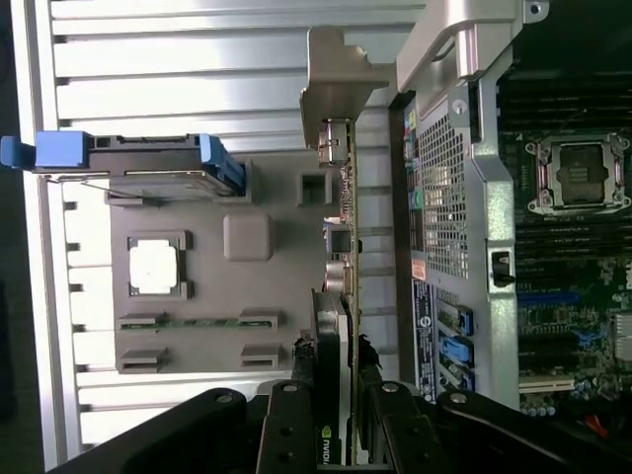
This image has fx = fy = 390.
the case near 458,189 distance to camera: 25.4 centimeters
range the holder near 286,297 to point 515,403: 21.8 centimeters
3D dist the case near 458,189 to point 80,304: 36.2 centimeters
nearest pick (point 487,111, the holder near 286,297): point 487,111
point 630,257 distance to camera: 37.4 centimeters
